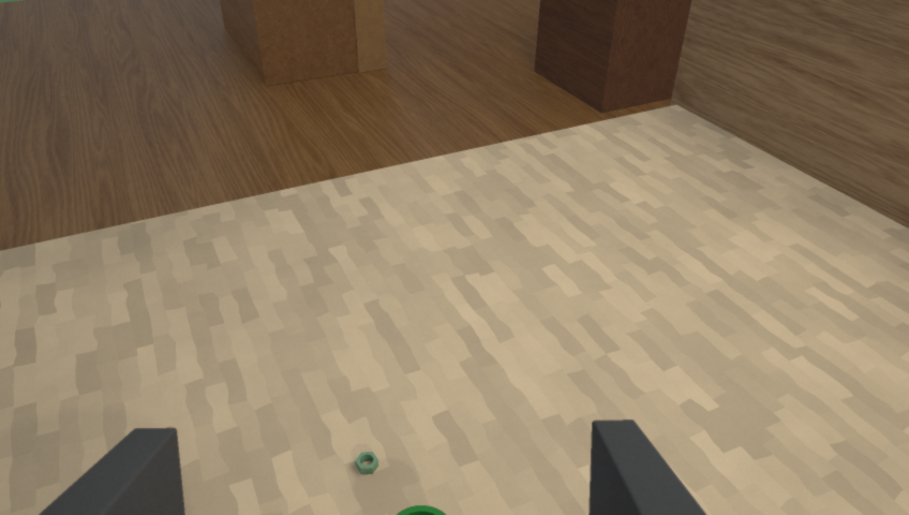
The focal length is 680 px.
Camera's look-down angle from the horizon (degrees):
36°
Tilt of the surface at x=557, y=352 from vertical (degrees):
90°
